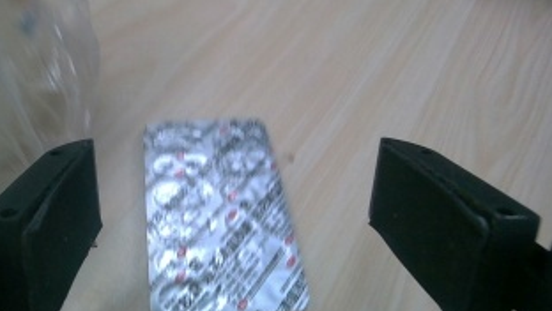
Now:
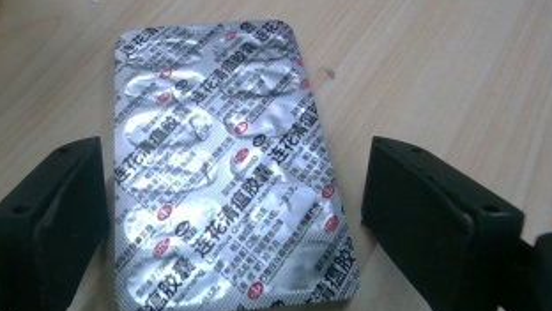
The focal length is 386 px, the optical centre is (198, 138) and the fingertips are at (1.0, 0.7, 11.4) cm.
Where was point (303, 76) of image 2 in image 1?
[272, 161]
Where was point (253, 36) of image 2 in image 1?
[239, 130]
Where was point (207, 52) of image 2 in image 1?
[208, 141]
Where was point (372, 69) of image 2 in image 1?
[319, 156]
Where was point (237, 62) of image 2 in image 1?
[228, 150]
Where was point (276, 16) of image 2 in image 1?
[255, 114]
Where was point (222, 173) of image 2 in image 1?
[219, 227]
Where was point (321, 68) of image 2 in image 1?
[284, 154]
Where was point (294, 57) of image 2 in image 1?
[266, 147]
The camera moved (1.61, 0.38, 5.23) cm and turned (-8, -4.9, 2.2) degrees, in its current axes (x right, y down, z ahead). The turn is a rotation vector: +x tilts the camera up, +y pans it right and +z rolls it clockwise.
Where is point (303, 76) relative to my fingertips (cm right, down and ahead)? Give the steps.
Match in image 1: (272, 161)
Lens distortion: small
With the camera's turn undone = (272, 161) rotated by (8, 4.9, -2.2) degrees = (307, 103)
Shift in y = 103 - 76 = 27 px
Pixels from centre = 103 - 138 = -35 px
Depth = (focal length · move down - pixels from centre · move ahead) / shift = (386 · 0.38 - (-35) · 5.23) / 27 = (146.68 - (-183.05)) / 27 = 329.73 / 27 = 12.2 cm
Right of the camera = (x - centre x) · depth / focal length = (303 - 198) · 12.2 / 386 = 3.3 cm
Down from the camera = (y - centre y) · depth / focal length = (76 - 138) · 12.2 / 386 = -2.0 cm
Offset = (right, down, depth) - fingertips = (3.3, -2.0, 12.2) - (1.0, 0.7, 11.4) = (2.3, -2.7, 0.8) cm
Is that point where the fingertips would close? no
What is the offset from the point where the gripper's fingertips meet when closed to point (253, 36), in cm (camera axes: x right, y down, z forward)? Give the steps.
Match in image 1: (239, 130)
Lens distortion: small
With the camera's turn undone = (239, 130) rotated by (8, 4.9, -2.2) degrees = (272, 73)
Shift in y = 73 - 36 = 37 px
Pixels from centre = 73 - 138 = -65 px
Depth = (focal length · move down - pixels from centre · move ahead) / shift = (386 · 0.38 - (-65) · 5.23) / 37 = (146.68 - (-339.95)) / 37 = 486.63 / 37 = 13.2 cm
Right of the camera = (x - centre x) · depth / focal length = (253 - 198) · 13.2 / 386 = 1.9 cm
Down from the camera = (y - centre y) · depth / focal length = (36 - 138) · 13.2 / 386 = -3.5 cm
Offset = (right, down, depth) - fingertips = (1.9, -3.5, 13.2) - (1.0, 0.7, 11.4) = (0.9, -4.2, 1.8) cm
Is that point where the fingertips would close? no
